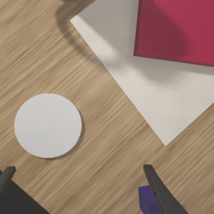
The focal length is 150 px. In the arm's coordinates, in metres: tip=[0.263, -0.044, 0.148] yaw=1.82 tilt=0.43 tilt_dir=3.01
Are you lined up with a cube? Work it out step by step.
Cube: pixel (147, 201)
Where the gripper would land: (73, 131)
Gap right in the image ~ 0.097 m
Gap up in the image ~ -0.097 m
Image right, in the arm's axes = (cos(yaw), sin(yaw)) = (cos(1.82), sin(1.82)) = (-0.247, 0.969)
Image up, in the arm's axes = (-sin(yaw), cos(yaw)) = (-0.969, -0.247)
Move = gap right * image right + gap up * image up = 0.097 * (-0.247, 0.969) + (-0.097) * (-0.969, -0.247) = (0.070, 0.118) m
Goal = tip + move = (0.263, -0.044) + (0.070, 0.118) = (0.333, 0.074) m
Distance to move = sqrt(0.070**2 + 0.118**2) = 0.137 m
Lined up (within 0.02 m)? 0.137 >= 0.02, so no
